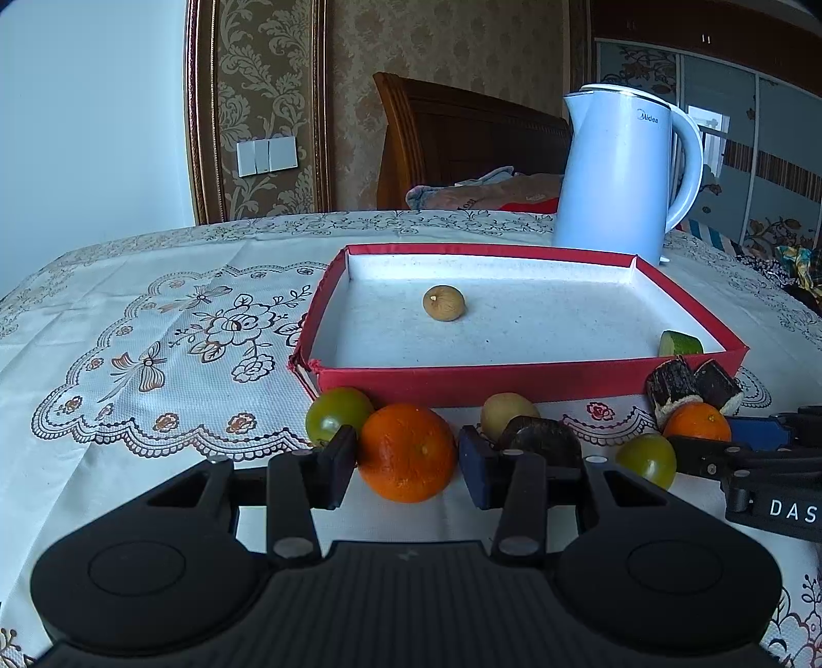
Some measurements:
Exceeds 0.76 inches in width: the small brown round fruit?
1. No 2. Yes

2

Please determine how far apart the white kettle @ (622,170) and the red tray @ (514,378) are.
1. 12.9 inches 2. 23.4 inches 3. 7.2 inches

1

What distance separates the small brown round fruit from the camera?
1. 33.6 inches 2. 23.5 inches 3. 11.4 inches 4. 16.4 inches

3

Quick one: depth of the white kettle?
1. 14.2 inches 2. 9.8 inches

1

